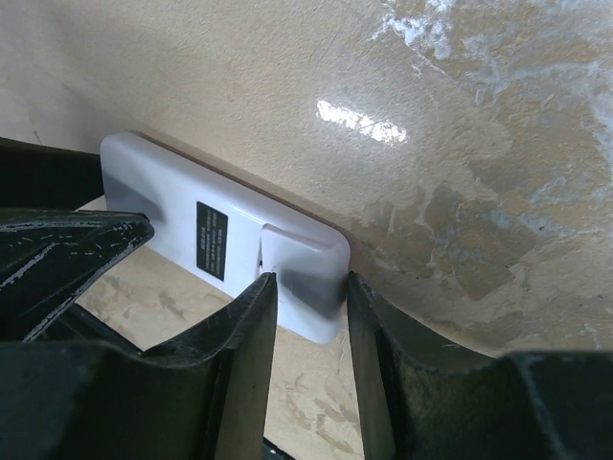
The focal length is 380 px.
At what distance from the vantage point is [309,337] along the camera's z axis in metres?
0.165

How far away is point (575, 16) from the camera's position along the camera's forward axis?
3.68 inches

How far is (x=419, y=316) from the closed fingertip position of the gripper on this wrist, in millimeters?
47

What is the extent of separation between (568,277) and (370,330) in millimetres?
75

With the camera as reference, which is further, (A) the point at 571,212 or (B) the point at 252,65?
(B) the point at 252,65

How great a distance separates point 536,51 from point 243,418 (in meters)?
0.118

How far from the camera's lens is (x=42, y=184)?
0.597 feet

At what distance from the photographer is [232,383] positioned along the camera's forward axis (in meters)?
0.069

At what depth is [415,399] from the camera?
0.161 feet

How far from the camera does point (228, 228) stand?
0.520 ft

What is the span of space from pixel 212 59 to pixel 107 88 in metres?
0.072

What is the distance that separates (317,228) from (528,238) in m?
0.073

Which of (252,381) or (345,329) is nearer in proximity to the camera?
(252,381)

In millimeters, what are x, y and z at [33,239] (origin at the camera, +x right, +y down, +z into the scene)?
(-104, 1, 138)

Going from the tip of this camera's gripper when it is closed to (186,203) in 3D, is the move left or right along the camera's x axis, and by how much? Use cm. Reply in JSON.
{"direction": "left", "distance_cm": 5.5}

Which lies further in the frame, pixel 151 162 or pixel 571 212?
pixel 151 162

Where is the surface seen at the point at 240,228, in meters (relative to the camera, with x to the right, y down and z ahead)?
(-0.030, -0.003, 0.154)

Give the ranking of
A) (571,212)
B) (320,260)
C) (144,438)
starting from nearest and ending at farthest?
(144,438) → (571,212) → (320,260)

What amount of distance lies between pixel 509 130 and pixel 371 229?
5.8 centimetres

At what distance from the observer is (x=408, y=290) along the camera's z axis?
150mm

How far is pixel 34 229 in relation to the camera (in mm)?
137

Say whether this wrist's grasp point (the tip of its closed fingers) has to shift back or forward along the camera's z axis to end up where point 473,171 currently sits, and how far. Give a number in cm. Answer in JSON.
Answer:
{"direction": "back", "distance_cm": 2.9}

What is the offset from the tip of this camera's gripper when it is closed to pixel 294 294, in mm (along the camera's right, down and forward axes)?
(-7, 6, 5)

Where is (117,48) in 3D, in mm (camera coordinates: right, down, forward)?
(-91, -87, 173)

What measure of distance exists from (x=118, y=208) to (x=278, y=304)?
0.100m

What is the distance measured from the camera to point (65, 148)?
0.226 metres

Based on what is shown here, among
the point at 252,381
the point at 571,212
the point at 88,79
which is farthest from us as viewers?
the point at 88,79
